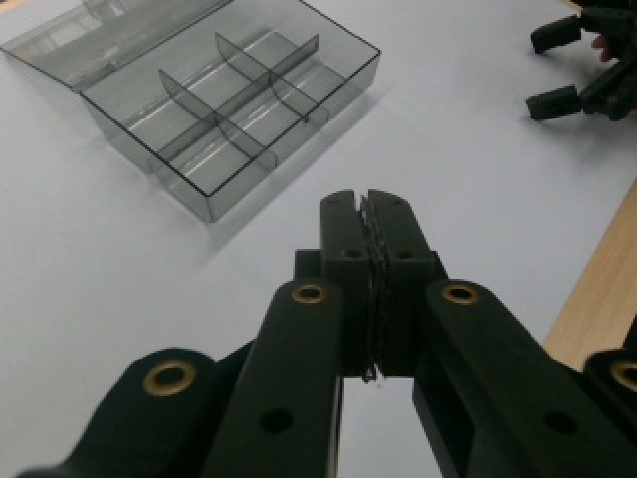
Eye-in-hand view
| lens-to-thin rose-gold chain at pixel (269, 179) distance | not found |
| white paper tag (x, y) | no white paper tag in this image |
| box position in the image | (229, 110) |
